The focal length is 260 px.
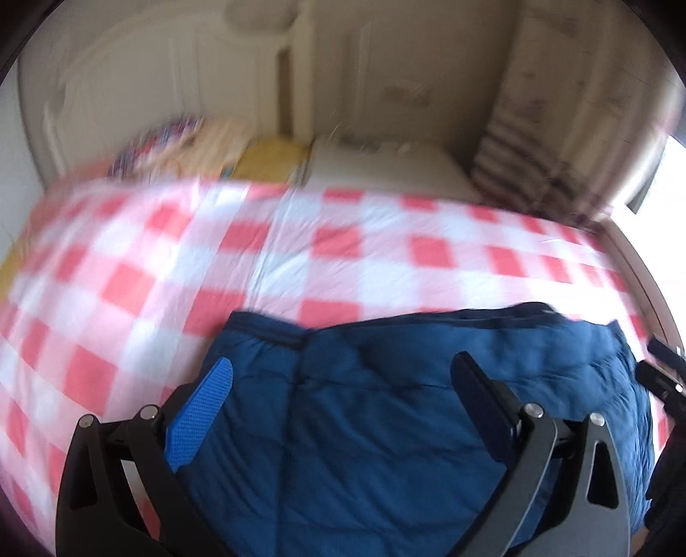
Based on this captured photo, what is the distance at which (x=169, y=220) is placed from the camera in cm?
28.7

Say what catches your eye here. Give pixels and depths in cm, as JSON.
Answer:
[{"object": "dark blue quilted jacket", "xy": [386, 420], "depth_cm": 14.1}]

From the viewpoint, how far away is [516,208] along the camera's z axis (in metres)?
0.717

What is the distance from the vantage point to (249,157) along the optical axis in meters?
0.761

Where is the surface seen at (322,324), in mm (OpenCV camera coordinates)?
(-17, 38, 239)

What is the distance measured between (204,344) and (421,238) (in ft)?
0.915

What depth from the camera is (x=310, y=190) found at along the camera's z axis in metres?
0.380

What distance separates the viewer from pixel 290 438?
0.139 metres

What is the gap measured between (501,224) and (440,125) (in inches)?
29.45

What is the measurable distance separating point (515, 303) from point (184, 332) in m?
0.364

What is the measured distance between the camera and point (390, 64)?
0.697 m

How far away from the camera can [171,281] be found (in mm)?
252

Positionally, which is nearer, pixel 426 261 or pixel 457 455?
pixel 457 455

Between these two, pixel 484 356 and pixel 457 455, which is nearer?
pixel 457 455

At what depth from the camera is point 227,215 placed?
32.9 centimetres

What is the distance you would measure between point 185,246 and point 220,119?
2.574ft

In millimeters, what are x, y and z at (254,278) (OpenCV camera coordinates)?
(-91, -5, 269)

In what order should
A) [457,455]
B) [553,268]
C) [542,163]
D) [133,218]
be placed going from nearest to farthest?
[457,455], [133,218], [553,268], [542,163]
